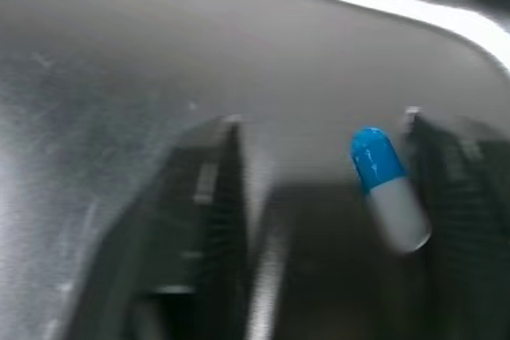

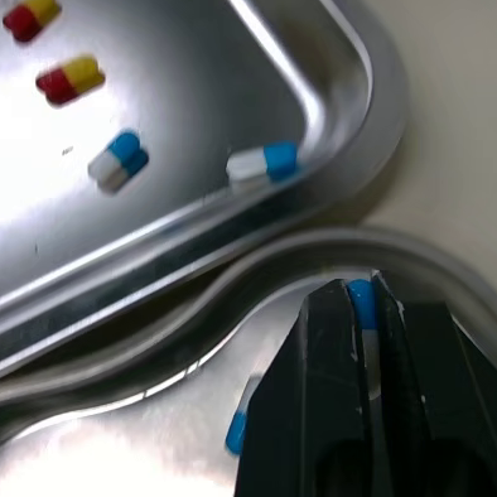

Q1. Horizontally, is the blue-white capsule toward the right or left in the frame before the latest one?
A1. right

